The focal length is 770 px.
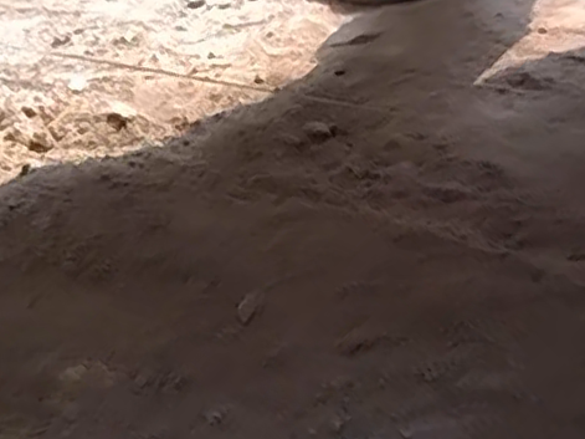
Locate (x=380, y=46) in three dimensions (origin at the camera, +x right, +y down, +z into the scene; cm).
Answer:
(5.3, -10.4, 47.0)

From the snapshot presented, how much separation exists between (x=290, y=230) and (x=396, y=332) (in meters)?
0.06

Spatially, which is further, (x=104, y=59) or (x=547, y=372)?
(x=104, y=59)

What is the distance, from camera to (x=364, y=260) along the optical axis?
0.813 feet

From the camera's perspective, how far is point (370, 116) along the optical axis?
0.39 meters

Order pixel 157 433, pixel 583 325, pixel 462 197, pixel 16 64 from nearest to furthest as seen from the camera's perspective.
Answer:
pixel 157 433 < pixel 583 325 < pixel 462 197 < pixel 16 64

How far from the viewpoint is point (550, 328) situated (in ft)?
0.71

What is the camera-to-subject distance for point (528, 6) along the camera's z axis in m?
0.52

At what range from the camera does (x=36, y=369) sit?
21.4 centimetres

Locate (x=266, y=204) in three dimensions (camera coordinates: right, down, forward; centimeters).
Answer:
(-0.9, -0.5, 27.9)

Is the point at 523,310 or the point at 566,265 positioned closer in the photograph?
the point at 523,310

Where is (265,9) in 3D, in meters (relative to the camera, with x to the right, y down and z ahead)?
(-0.018, -0.142, 0.530)

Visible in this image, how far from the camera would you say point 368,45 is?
47.0 centimetres

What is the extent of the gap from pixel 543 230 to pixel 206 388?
0.539ft

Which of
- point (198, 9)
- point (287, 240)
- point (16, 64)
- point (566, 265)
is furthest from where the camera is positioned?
point (198, 9)

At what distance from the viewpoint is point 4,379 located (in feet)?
0.69

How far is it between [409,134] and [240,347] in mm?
185

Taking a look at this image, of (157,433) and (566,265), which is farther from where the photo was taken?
(566,265)

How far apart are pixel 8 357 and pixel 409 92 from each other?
268mm

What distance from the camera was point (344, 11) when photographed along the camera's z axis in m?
0.52

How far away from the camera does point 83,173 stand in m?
0.30

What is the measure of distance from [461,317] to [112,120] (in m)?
0.22

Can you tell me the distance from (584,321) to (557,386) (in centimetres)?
2.9
